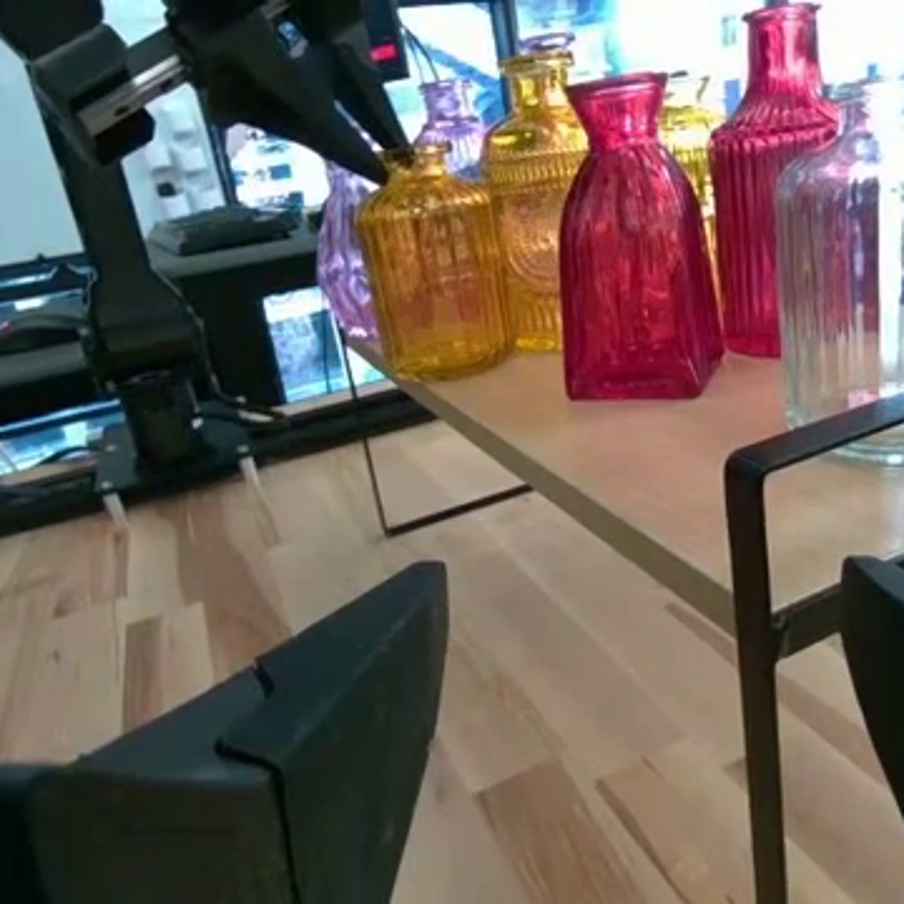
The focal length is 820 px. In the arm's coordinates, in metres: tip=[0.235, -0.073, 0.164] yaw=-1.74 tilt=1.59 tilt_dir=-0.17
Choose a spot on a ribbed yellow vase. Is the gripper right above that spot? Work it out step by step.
Ribbed yellow vase: pixel (691, 116)
Going straight down, the gripper lands: below the picture
Gap right in the picture ≈ 0.053 m
Gap up in the picture ≈ 0.302 m
Picture right, in the arm's axes = (cos(yaw), sin(yaw)) = (cos(-1.74), sin(-1.74)) = (-0.168, -0.986)
Picture up, in the arm's axes = (-sin(yaw), cos(yaw)) = (0.986, -0.168)
Move = gap right × picture right + gap up × picture up = 0.053 × (-0.168, -0.986) + 0.302 × (0.986, -0.168) = (0.289, -0.103) m
Goal = tip + move = (0.235, -0.073) + (0.289, -0.103) = (0.524, -0.176) m
Distance to move = √(0.289² + (-0.103)²) = 0.307 m
Lined up (within 0.02 m)? 0.307 ≥ 0.02, so no
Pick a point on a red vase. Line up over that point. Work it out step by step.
Red vase: pixel (782, 124)
Going straight down, the gripper lands: below the picture
Gap right in the picture ≈ 0.076 m
Gap up in the picture ≈ 0.227 m
Picture right, in the arm's axes = (cos(yaw), sin(yaw)) = (cos(-1.74), sin(-1.74)) = (-0.168, -0.986)
Picture up, in the arm's axes = (-sin(yaw), cos(yaw)) = (0.986, -0.168)
Move = gap right × picture right + gap up × picture up = 0.076 × (-0.168, -0.986) + 0.227 × (0.986, -0.168) = (0.211, -0.113) m
Goal = tip + move = (0.235, -0.073) + (0.211, -0.113) = (0.446, -0.186) m
Distance to move = √(0.211² + (-0.113)²) = 0.239 m
Already lined up (within 0.02 m)? 0.239 ≥ 0.02, so no
